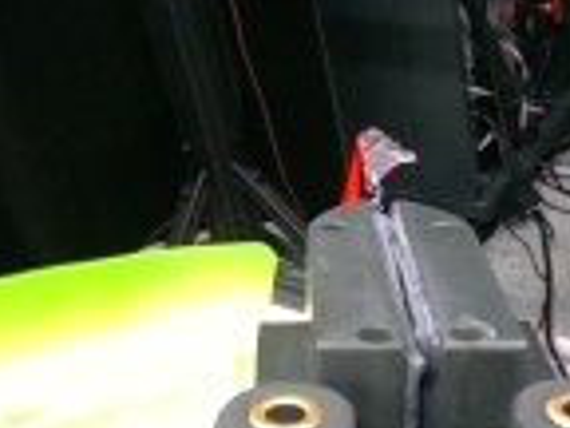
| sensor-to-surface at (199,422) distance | 0.27 m. |
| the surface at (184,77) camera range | 1.42 m. |
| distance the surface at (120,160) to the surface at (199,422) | 1.27 m. |
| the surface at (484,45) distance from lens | 1.68 m. |
